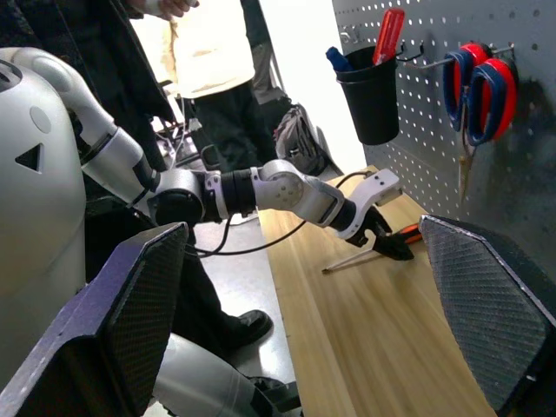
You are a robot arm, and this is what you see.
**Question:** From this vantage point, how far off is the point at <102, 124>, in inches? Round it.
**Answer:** 14 in.

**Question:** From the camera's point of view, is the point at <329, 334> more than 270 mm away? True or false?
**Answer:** True.

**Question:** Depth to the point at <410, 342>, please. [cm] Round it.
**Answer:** 39 cm.

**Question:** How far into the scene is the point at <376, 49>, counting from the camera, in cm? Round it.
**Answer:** 41 cm.

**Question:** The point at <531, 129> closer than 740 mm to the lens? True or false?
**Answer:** True.

